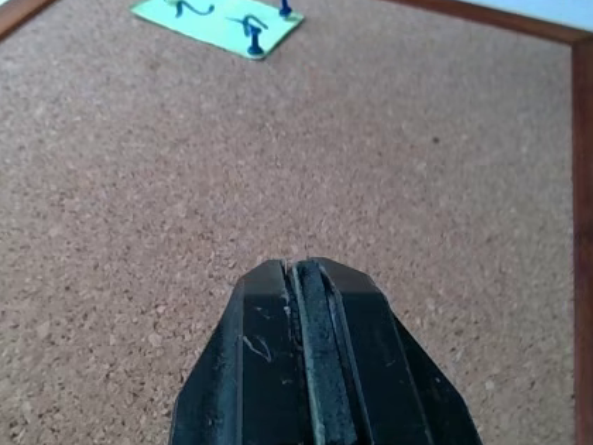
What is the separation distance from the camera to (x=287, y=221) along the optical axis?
200mm

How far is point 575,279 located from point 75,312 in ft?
0.545

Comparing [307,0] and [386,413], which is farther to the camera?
[307,0]

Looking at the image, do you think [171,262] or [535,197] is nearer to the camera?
[171,262]

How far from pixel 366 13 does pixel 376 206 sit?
0.148 metres

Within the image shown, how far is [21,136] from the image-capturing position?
212 mm

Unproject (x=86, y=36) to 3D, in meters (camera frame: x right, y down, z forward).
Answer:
(-0.102, -0.091, 0.265)

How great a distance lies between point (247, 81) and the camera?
0.255m

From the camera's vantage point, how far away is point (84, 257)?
0.581 ft

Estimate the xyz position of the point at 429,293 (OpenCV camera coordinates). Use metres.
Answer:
(0.043, 0.023, 0.187)

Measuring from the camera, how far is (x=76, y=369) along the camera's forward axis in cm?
15.1

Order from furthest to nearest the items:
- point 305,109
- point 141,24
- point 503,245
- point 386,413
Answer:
point 141,24 > point 305,109 > point 503,245 > point 386,413

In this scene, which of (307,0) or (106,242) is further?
(307,0)

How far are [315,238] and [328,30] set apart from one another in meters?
0.143

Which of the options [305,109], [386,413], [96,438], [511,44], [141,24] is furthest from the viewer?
[511,44]

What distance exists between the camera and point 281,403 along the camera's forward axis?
62 millimetres

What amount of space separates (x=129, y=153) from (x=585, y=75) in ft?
0.730

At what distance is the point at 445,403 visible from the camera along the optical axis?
6.6 centimetres

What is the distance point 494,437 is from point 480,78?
180 mm

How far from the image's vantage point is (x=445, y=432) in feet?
0.204

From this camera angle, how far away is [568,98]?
27.2 cm

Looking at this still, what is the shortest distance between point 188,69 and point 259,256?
113 mm

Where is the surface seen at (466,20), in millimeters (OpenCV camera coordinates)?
(93, -111, 316)
